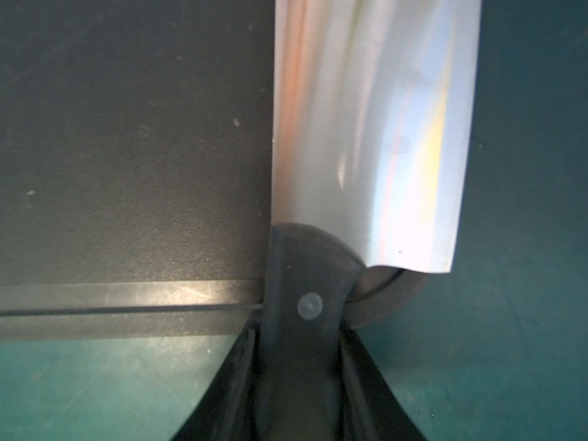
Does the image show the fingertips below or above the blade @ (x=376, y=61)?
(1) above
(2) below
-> (2)
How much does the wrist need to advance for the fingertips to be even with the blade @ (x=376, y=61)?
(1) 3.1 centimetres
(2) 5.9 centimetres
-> (1)
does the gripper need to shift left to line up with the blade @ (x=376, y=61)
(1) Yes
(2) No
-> (2)
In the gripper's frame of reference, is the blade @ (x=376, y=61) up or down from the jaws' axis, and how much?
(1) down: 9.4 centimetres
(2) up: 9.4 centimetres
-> (2)
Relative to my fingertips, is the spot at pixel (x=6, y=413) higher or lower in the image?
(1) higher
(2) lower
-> (2)
